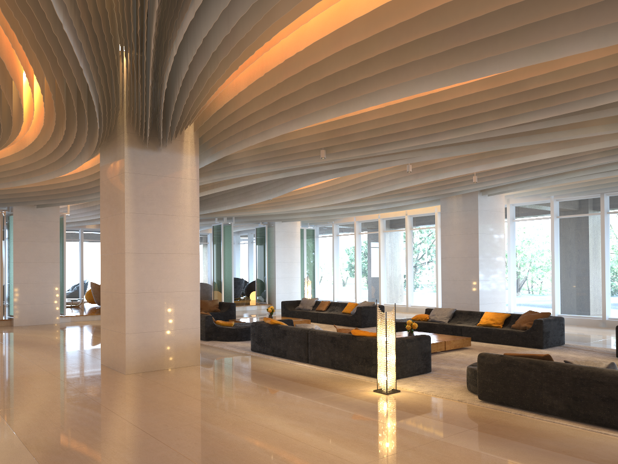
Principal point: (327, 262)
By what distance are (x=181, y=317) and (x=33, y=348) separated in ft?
14.5

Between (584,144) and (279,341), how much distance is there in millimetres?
6121

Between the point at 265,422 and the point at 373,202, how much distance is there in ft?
36.2

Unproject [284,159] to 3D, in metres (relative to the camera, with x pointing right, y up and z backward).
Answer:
(-0.79, 1.90, -9.83)

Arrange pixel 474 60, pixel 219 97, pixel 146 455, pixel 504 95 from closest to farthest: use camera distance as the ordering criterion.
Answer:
pixel 146 455
pixel 474 60
pixel 504 95
pixel 219 97

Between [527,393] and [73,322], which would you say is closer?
[527,393]

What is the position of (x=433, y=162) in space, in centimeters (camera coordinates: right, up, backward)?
(217, 207, -1103)

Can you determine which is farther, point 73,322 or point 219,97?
point 73,322

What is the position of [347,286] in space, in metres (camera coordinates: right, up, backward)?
(0.84, -0.98, -22.15)

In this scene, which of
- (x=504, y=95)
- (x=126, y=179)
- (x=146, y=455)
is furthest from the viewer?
(x=126, y=179)

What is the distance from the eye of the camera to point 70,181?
13.5 m

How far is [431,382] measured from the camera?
7441 mm

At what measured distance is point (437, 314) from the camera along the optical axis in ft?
41.6

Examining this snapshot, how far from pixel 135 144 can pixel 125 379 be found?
3.61 meters

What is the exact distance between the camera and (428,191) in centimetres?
1401

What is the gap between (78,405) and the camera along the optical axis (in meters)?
6.38

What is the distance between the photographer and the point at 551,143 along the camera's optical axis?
9.09m

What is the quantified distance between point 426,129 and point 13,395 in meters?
6.75

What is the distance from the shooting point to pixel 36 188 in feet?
46.9

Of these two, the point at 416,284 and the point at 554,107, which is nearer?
the point at 554,107

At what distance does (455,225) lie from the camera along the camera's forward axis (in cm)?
1470

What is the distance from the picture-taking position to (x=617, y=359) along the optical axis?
9138mm

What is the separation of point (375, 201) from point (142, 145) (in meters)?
8.57
